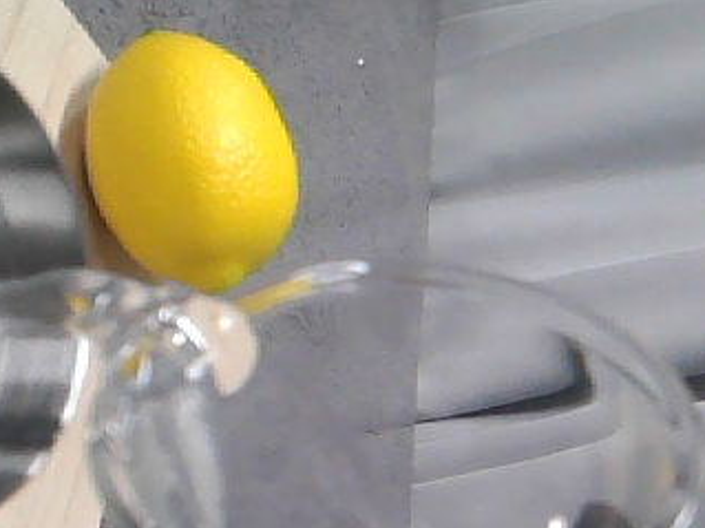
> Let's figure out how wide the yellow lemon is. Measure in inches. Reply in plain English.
A gripper closing on the yellow lemon needs an opening of about 3.0 inches.
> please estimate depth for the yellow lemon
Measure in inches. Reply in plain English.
From the viewpoint of this photo, the yellow lemon is 12.8 inches away.
